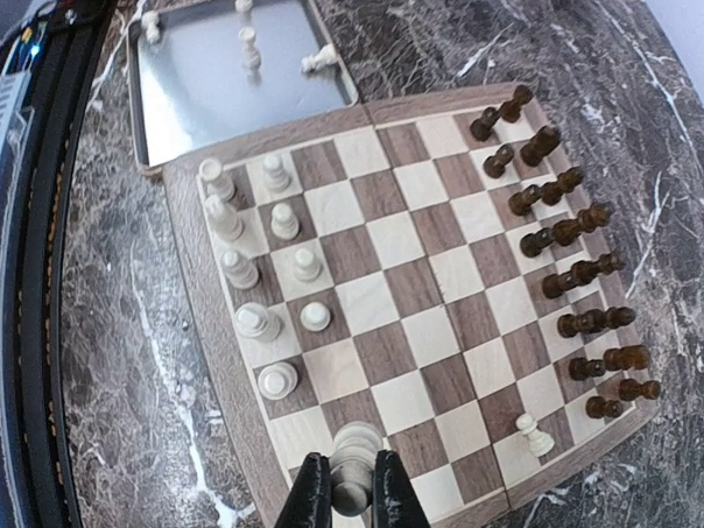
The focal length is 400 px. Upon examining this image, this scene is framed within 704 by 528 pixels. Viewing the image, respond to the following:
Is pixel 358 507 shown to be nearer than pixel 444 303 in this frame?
Yes

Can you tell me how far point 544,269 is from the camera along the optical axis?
0.247m

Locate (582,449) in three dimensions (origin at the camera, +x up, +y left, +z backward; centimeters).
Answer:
(-12.5, -15.6, -22.0)

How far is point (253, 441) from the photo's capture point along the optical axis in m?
0.205

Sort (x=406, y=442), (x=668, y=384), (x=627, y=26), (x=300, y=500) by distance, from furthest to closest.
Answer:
(x=627, y=26) → (x=668, y=384) → (x=406, y=442) → (x=300, y=500)

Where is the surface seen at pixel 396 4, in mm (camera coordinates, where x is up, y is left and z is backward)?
(248, -43, -325)

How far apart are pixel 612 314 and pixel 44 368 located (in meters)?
0.386

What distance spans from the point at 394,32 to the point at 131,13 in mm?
258

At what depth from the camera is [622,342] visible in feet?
0.793

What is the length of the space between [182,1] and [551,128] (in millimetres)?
346

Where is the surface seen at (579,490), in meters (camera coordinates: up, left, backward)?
(-0.171, -0.174, -0.237)

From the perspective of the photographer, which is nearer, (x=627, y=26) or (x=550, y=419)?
(x=550, y=419)

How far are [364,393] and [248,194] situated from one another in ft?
0.449

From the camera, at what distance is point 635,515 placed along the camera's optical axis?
234mm

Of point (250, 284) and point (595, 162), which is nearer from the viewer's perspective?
point (250, 284)

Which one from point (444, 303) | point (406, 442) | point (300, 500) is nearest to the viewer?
point (300, 500)

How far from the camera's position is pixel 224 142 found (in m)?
0.245

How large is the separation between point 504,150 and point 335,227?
0.118 meters

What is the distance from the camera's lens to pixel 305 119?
25.4 cm

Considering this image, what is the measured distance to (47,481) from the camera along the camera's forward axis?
0.199m

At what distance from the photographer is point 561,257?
9.87 inches

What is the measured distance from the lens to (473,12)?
335 mm

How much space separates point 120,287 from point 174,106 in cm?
14.4
